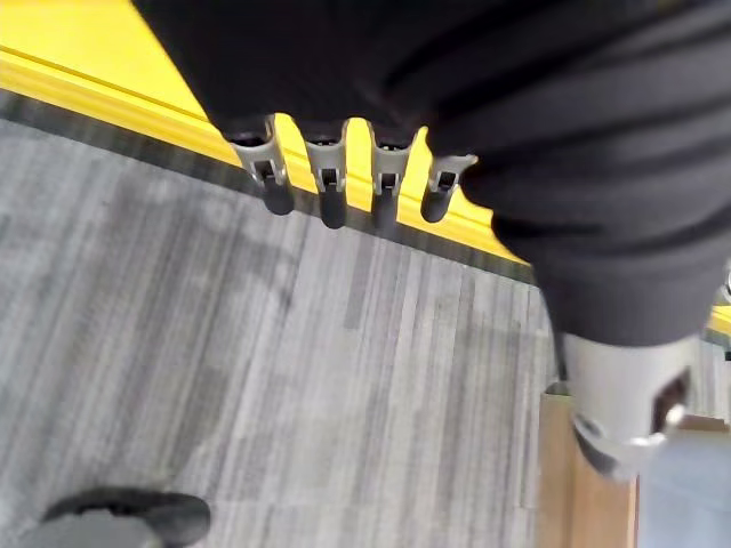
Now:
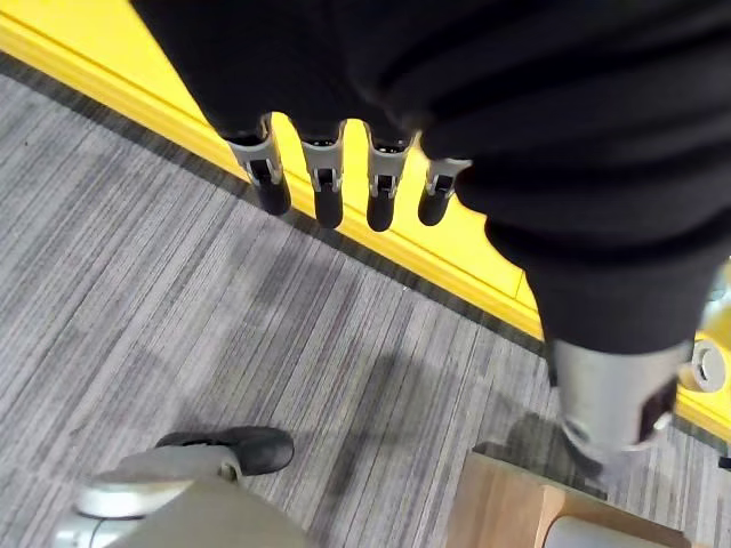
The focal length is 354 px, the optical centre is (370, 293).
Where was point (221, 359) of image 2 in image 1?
[336, 363]
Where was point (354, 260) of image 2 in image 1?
[415, 250]
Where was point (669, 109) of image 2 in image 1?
on the gripper
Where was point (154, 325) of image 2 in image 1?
[277, 350]
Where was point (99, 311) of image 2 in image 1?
[229, 349]
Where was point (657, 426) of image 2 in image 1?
on the gripper
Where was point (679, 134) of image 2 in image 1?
on the gripper
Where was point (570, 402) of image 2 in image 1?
on the gripper
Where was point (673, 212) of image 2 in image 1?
on the gripper
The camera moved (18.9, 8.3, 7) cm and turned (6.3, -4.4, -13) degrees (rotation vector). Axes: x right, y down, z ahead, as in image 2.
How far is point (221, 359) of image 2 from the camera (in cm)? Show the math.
Same point in image 1: (336, 363)
Lens distortion: small
Corrected for the turn = (336, 363) rotated by (-6.3, 4.4, 13) degrees = (343, 397)
Shift in x = 343 - 221 = 122 px
Pixels from centre = 343 - 370 = -27 px
Depth = (focal length * move right - pixels from centre * move ahead) / shift = (354 * 18.9 - (-27) * 7) / 122 = (6690.6 - (-189)) / 122 = 6879.6 / 122 = 56.4 cm
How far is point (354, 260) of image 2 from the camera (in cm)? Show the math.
Same point in image 1: (415, 250)
Lens distortion: small
Corrected for the turn = (415, 250) rotated by (-6.3, 4.4, 13) degrees = (447, 303)
Shift in x = 447 - 354 = 93 px
Pixels from centre = 447 - 370 = 77 px
Depth = (focal length * move right - pixels from centre * move ahead) / shift = (354 * 18.9 - 77 * 7) / 93 = (6690.6 - 539) / 93 = 6151.6 / 93 = 66.1 cm
